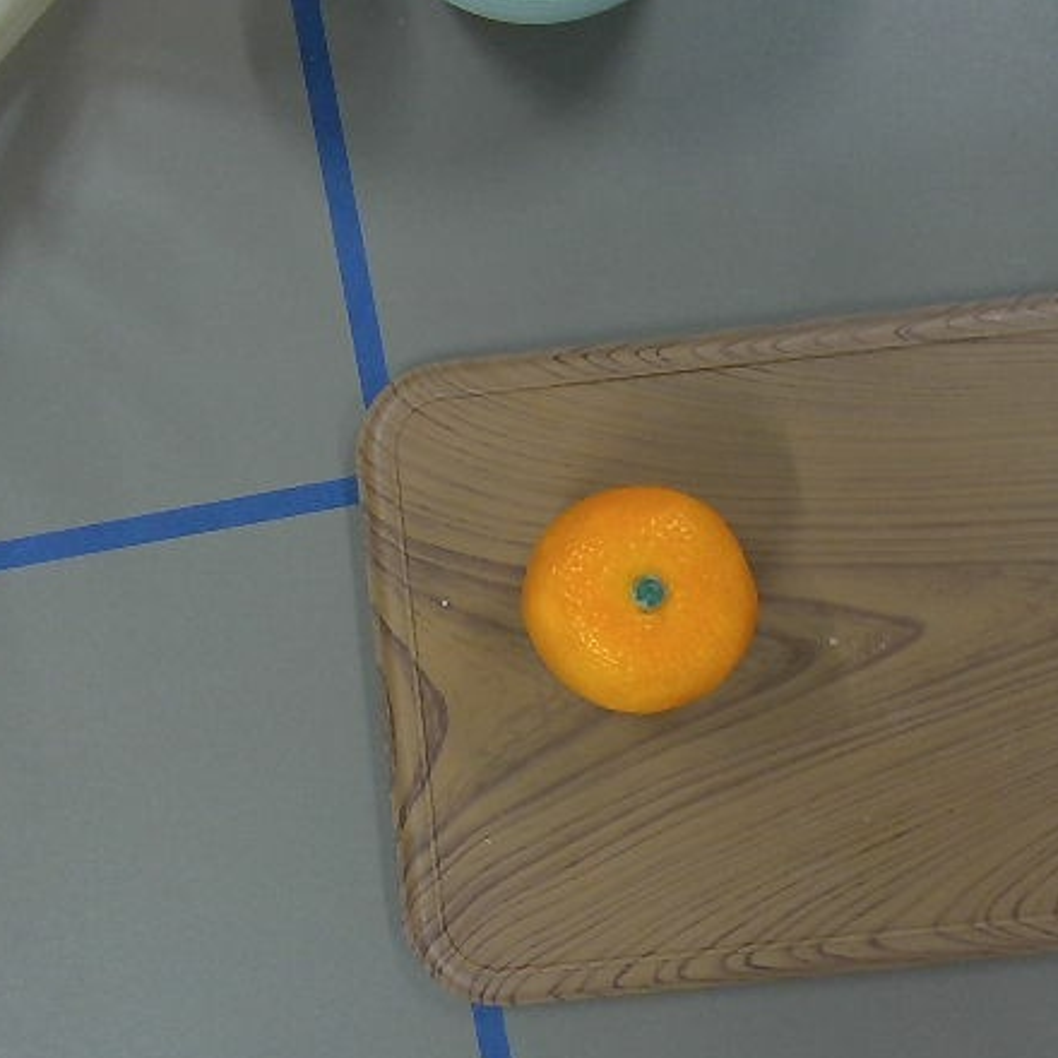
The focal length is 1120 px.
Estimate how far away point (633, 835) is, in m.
0.373
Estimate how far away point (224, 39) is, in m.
0.409
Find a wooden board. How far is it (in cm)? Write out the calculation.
Location: (967, 746)
Edges: (790, 327), (855, 968)
Size in pixels = √((855 - 790)² + (968 - 327)²) = 644 px
Actual size ≈ 21.6 cm
Distance = focal length × actual size / size in pixels = 1120 × 21.6 / 644 = 37.6 cm
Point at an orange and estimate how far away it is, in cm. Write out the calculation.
Location: (638, 587)
Edges: (587, 497), (690, 702)
Size in pixels = √((690 - 587)² + (702 - 497)²) = 229 px
Actual size ≈ 6.9 cm
Distance = focal length × actual size / size in pixels = 1120 × 6.9 / 229 = 33.7 cm
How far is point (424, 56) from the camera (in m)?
0.405
